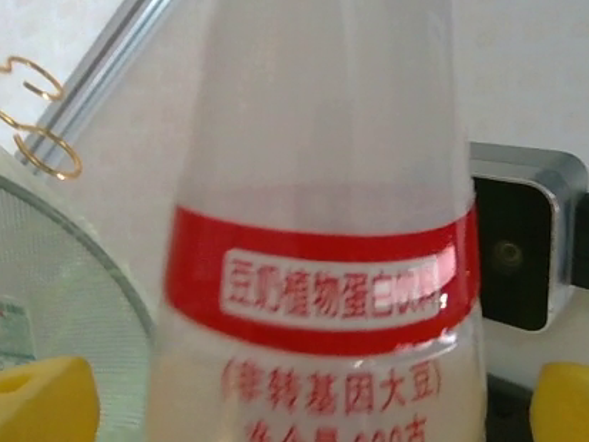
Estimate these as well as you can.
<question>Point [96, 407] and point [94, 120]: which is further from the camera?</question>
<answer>point [94, 120]</answer>
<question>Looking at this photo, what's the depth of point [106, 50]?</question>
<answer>74.4 centimeters</answer>
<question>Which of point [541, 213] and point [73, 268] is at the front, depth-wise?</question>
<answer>point [541, 213]</answer>
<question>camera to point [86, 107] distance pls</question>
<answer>78.2 centimeters</answer>
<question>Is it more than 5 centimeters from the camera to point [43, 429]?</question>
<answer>yes</answer>
